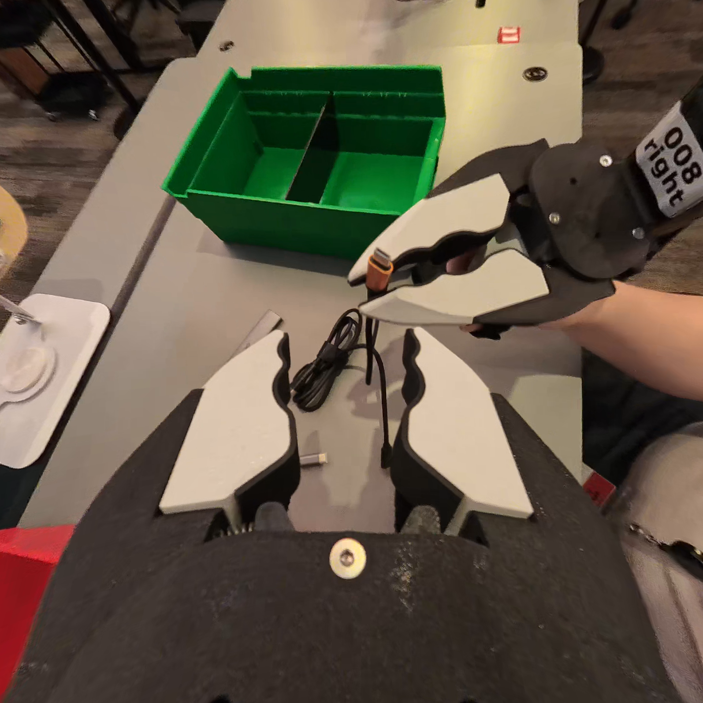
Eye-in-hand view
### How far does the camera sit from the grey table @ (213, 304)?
40.0 cm

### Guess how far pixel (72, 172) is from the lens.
169.8 cm

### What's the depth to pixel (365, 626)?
4.2 cm

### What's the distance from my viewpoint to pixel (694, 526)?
25.5 cm

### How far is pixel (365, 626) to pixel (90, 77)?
291.0 cm

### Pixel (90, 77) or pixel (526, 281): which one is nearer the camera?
Pixel (526, 281)

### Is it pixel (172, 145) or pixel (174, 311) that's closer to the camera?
Pixel (174, 311)

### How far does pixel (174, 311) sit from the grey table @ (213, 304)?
5.7 cm

